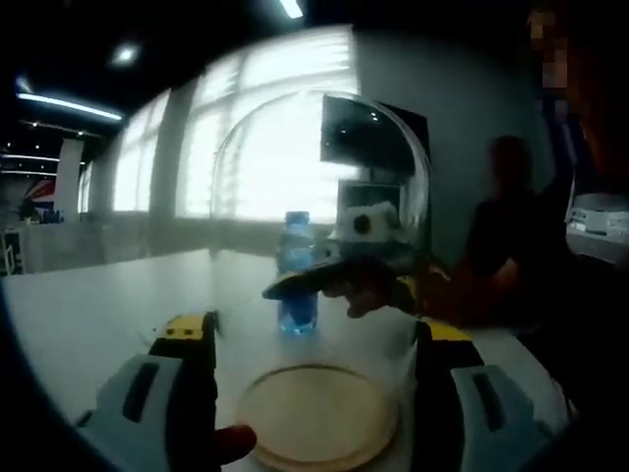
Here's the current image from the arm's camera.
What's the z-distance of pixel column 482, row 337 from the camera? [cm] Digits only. 25.4
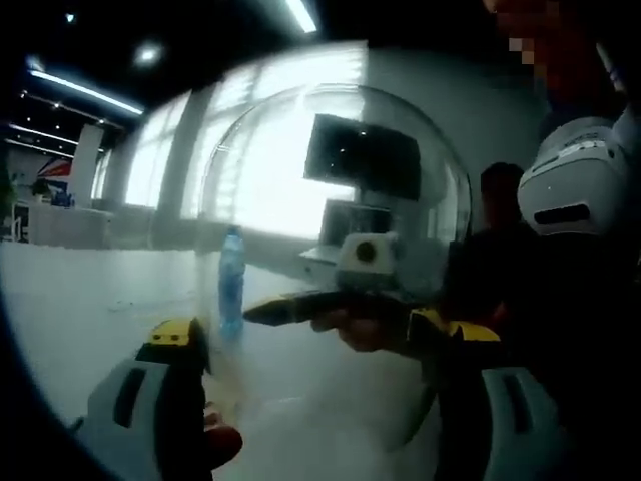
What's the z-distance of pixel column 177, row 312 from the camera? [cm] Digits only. 38.1
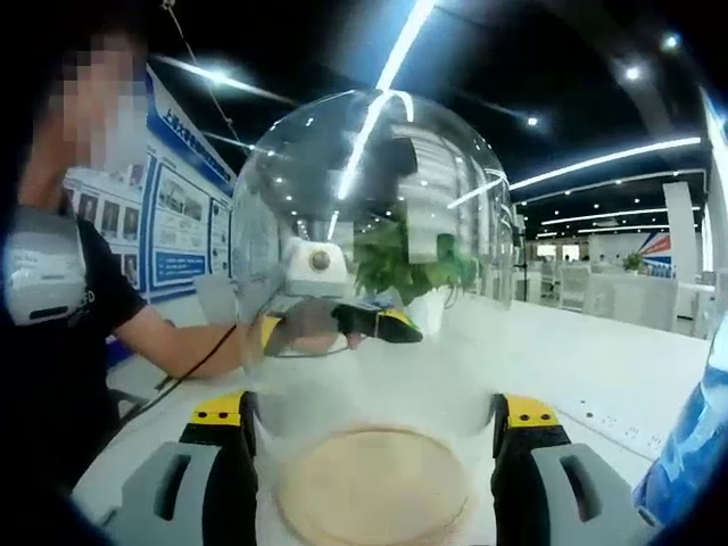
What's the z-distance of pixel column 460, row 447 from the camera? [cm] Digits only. 18.0
